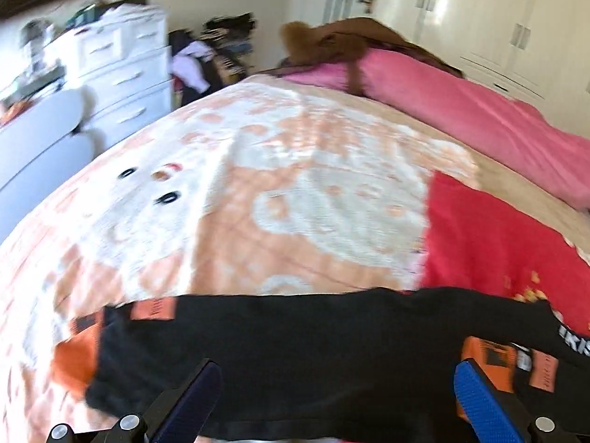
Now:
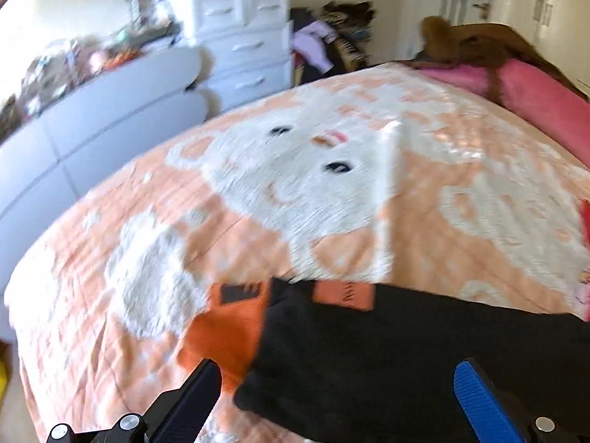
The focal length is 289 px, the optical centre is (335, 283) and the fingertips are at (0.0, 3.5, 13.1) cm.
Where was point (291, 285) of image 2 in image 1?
[116, 309]
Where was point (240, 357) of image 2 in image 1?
[86, 370]
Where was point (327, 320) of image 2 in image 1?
[139, 332]
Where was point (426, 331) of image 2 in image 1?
[216, 328]
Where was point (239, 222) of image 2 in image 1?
[90, 265]
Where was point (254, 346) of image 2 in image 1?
[94, 360]
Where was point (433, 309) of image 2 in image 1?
[224, 308]
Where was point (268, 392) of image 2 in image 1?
[102, 392]
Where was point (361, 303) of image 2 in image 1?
[165, 314]
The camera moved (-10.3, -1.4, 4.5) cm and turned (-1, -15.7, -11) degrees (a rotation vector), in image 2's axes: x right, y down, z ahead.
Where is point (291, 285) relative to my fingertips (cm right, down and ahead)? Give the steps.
Match in image 1: (116, 309)
Lens distortion: too large to triangulate
Depth by eye ≈ 20.3 cm
Right of the camera = (x − centre x) × depth ÷ focal length = (291 − 335) × 20.3 ÷ 289 = -3.1 cm
Down from the camera = (y − centre y) × depth ÷ focal length = (285 − 283) × 20.3 ÷ 289 = 0.1 cm
From the fingertips = (right, down, depth) − fingertips = (-3.1, 0.1, 20.3) − (0.0, 3.5, 13.1) = (-3.1, -3.4, 7.2) cm
Between the fingers? no
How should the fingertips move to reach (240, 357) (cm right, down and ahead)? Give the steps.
Match in image 1: (86, 370)
Lens distortion: too large to triangulate
Depth by eye ≈ 17.0 cm
Right of the camera ≈ -6.0 cm
Down from the camera ≈ 4.6 cm
From the fingertips = (right, down, depth) − fingertips = (-6.0, 4.6, 17.0) − (0.0, 3.5, 13.1) = (-6.0, 1.1, 3.9) cm
Between the fingers? no
